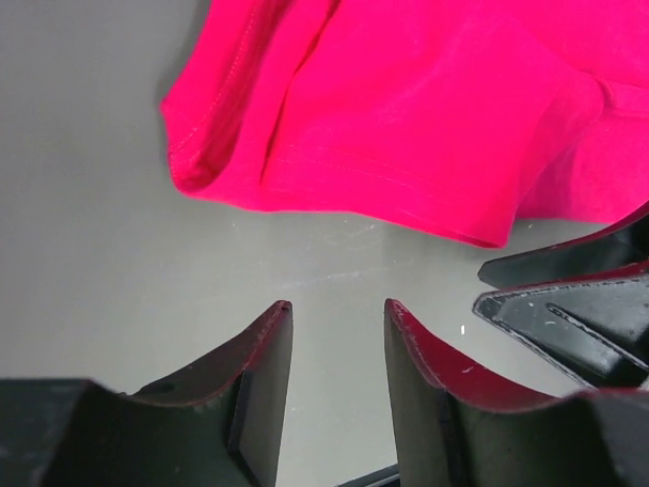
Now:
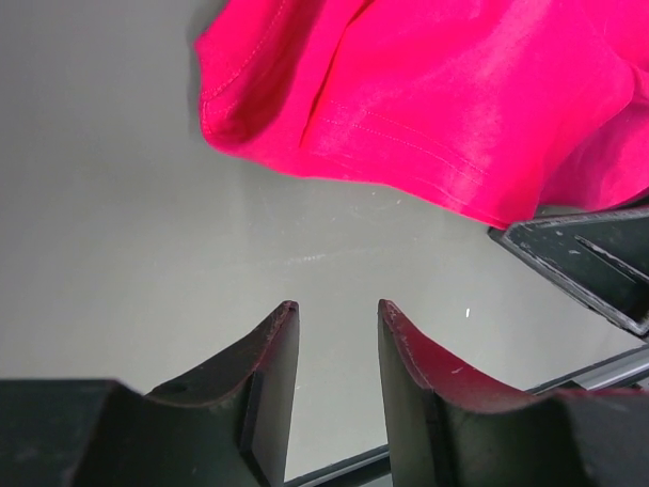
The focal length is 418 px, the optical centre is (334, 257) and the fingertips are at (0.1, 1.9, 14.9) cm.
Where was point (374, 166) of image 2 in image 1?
[338, 196]
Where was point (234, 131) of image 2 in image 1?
[201, 178]
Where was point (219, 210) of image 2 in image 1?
[196, 248]
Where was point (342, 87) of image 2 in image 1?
[294, 129]
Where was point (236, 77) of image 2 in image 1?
[196, 131]
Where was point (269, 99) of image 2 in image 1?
[230, 148]
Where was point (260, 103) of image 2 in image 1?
[222, 152]
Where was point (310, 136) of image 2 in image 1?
[268, 175]
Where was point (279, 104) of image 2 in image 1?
[233, 150]
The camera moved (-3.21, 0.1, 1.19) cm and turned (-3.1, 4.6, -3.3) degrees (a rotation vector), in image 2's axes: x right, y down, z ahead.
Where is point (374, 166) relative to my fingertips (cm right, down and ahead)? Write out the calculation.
Match in image 1: (338, 196)
Lens distortion: small
Corrected for the turn = (338, 196) rotated by (3.1, -4.6, 3.3) degrees = (308, 172)
Shift in x = 308 − 374 = -66 px
Pixels from centre = 308 − 334 = -26 px
Depth = (focal length × move right − pixels from centre × move ahead) ÷ shift = (418 × (-3.21) − (-26) × 1.19) ÷ (-66) = (-1341.78 − (-30.94)) ÷ (-66) = -1310.84 ÷ (-66) = 19.9 cm
Right of the camera = (x − centre x) × depth ÷ focal length = (374 − 334) × 19.9 ÷ 418 = 1.9 cm
Down from the camera = (y − centre y) × depth ÷ focal length = (166 − 257) × 19.9 ÷ 418 = -4.3 cm
Offset = (right, down, depth) − fingertips = (1.9, -4.3, 19.9) − (0.1, 1.9, 14.9) = (1.8, -6.2, 5.0) cm
Between the fingers? no
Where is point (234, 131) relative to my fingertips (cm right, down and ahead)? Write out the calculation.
Match in image 1: (201, 178)
Lens distortion: small
Corrected for the turn = (201, 178) rotated by (3.1, -4.6, 3.3) degrees = (167, 143)
Shift in x = 167 − 234 = -67 px
Pixels from centre = 167 − 334 = -167 px
Depth = (focal length × move right − pixels from centre × move ahead) ÷ shift = (418 × (-3.21) − (-167) × 1.19) ÷ (-67) = (-1341.78 − (-198.73)) ÷ (-67) = -1143.05 ÷ (-67) = 17.1 cm
Right of the camera = (x − centre x) × depth ÷ focal length = (234 − 334) × 17.1 ÷ 418 = -4.1 cm
Down from the camera = (y − centre y) × depth ÷ focal length = (131 − 257) × 17.1 ÷ 418 = -5.2 cm
Offset = (right, down, depth) − fingertips = (-4.1, -5.2, 17.1) − (0.1, 1.9, 14.9) = (-4.2, -7.1, 2.2) cm
Between the fingers? no
